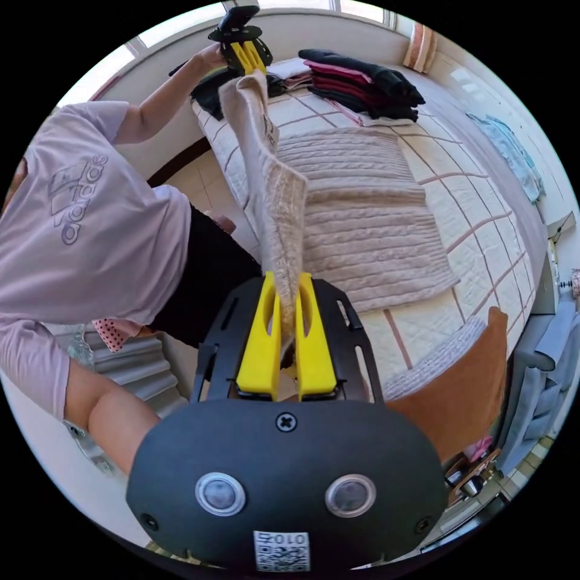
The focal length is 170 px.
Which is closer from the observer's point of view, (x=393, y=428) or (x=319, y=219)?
(x=393, y=428)

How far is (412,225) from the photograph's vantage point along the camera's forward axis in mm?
313

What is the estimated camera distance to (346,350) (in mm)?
73

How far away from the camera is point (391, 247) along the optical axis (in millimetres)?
314

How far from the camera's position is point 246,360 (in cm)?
6.9

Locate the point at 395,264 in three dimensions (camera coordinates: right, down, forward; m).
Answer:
(0.220, -0.064, 0.311)

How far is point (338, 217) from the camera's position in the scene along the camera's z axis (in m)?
0.323

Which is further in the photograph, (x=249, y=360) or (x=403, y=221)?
(x=403, y=221)

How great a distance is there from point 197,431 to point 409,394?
351 mm

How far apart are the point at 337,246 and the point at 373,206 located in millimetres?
136

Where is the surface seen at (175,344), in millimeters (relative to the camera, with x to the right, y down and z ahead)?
(-806, 338, 1004)

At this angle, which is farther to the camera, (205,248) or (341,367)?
(205,248)

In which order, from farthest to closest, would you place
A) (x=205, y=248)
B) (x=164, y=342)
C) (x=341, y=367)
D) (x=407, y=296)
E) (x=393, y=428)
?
1. (x=164, y=342)
2. (x=205, y=248)
3. (x=407, y=296)
4. (x=341, y=367)
5. (x=393, y=428)

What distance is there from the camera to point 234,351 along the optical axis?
7.1cm

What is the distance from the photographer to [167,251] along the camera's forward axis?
357mm

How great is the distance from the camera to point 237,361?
0.068 m

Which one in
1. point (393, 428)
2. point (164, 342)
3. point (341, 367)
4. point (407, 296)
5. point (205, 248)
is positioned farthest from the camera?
point (164, 342)

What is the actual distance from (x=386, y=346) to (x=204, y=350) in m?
0.354

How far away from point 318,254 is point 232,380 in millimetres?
297

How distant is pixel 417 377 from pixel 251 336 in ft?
1.153

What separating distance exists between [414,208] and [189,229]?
1.964 ft

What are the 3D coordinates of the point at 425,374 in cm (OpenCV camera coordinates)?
(26.6, 15.4, 25.0)

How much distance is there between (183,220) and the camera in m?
0.392
